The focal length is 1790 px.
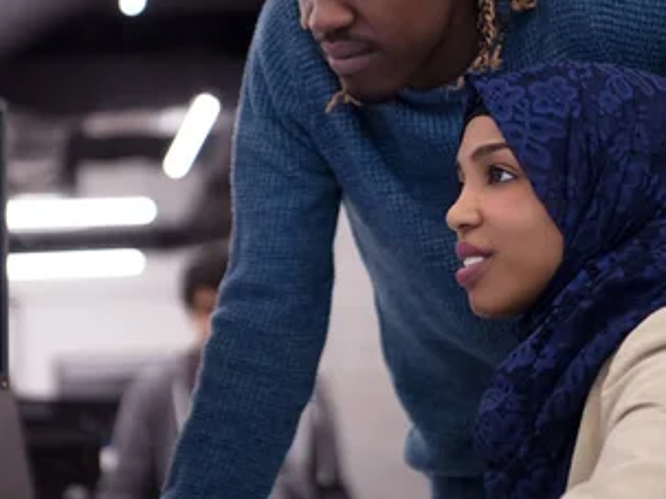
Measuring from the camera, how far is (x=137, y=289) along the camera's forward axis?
10.5 m

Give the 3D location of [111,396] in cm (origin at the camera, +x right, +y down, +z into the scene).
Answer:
(-125, 83, 1011)

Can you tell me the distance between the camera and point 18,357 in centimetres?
1025

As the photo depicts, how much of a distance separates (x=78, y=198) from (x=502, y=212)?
9.29m

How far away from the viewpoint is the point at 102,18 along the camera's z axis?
886 cm

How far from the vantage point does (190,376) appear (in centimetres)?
497

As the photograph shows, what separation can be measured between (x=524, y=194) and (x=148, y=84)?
807cm

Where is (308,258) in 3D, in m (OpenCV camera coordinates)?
(-0.02, 0.01, 1.72)

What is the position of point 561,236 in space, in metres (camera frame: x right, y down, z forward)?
(0.16, -0.01, 1.25)

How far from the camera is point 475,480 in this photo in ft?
5.99

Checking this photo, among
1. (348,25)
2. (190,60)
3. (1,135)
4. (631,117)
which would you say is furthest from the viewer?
(190,60)

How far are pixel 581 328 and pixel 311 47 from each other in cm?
60

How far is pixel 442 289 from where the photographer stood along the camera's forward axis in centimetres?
167

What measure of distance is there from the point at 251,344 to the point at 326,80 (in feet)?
0.85

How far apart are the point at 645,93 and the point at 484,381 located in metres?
0.56

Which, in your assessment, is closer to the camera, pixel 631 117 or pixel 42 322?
pixel 631 117

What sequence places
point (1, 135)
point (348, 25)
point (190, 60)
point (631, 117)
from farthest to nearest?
point (190, 60), point (1, 135), point (348, 25), point (631, 117)

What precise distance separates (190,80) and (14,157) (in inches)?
55.6

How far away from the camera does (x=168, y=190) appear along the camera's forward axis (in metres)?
10.5

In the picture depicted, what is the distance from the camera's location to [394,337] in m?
1.86

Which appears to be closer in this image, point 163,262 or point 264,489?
point 264,489

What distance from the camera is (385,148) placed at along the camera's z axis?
1.67 metres

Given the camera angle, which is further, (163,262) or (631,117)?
(163,262)
